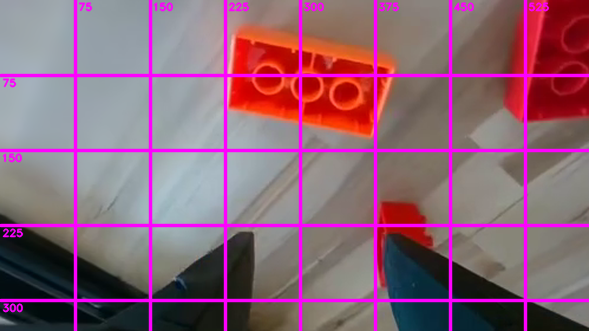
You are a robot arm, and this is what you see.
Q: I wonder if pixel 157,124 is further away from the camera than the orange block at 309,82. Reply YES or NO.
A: YES
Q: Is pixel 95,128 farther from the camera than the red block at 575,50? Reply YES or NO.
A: YES
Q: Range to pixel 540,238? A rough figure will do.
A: approx. 214 mm
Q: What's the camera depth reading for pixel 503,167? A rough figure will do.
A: approx. 194 mm
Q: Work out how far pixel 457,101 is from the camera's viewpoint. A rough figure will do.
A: approx. 179 mm
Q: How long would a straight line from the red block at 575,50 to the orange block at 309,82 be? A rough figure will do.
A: approx. 99 mm
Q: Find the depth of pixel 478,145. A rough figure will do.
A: approx. 189 mm
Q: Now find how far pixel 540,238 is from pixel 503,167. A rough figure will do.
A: approx. 56 mm
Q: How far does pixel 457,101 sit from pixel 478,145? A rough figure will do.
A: approx. 27 mm
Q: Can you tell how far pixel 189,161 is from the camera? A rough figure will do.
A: approx. 206 mm
